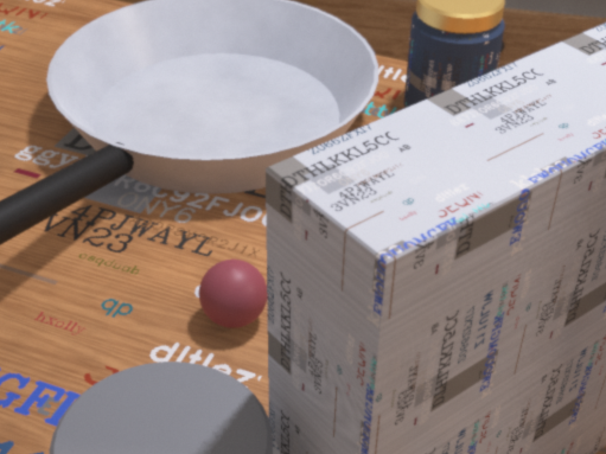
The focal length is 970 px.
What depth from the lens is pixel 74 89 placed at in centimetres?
72.4

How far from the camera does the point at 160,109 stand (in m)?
0.743

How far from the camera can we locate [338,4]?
196.4 centimetres

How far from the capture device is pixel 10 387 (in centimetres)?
52.8

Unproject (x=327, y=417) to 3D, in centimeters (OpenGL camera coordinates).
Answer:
(0.9, -7.0, -35.1)

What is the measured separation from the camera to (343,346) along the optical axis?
32.1 cm

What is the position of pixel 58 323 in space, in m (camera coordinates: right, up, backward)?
(-0.144, -0.056, -0.567)

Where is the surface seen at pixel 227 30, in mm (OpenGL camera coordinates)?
(-63, 163, -809)

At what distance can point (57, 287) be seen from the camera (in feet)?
1.939

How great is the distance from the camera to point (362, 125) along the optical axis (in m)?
0.738

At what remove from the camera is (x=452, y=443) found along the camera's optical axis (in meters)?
0.377

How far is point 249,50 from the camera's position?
810 millimetres
